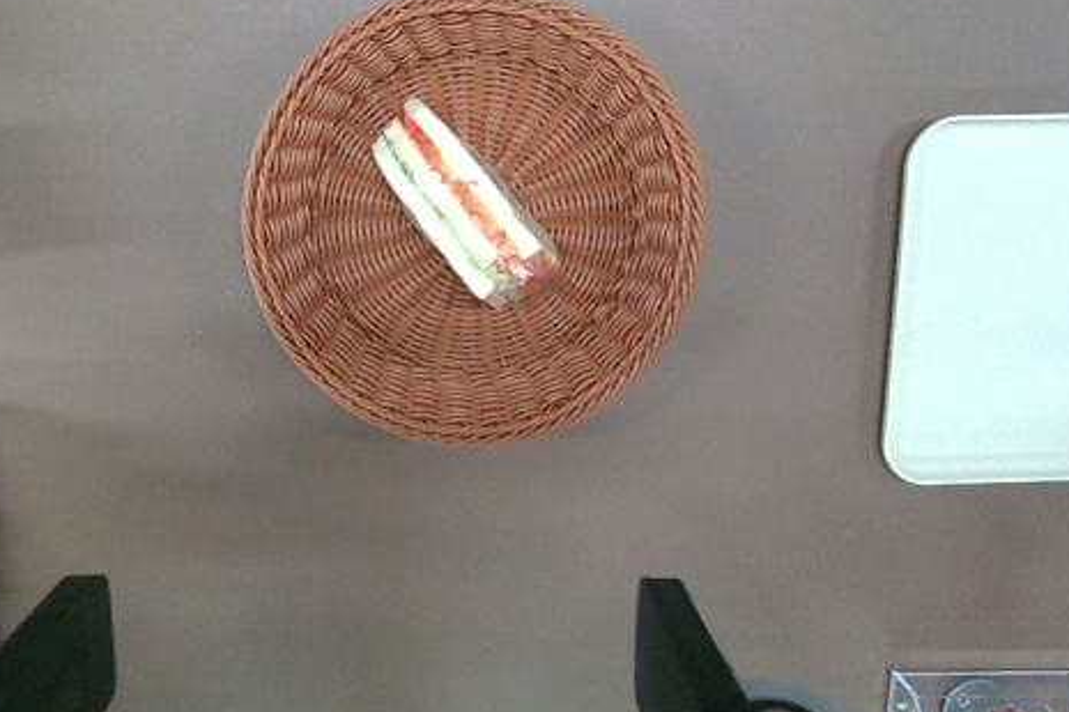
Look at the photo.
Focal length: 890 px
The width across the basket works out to 29 centimetres.
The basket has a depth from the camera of 61 centimetres.
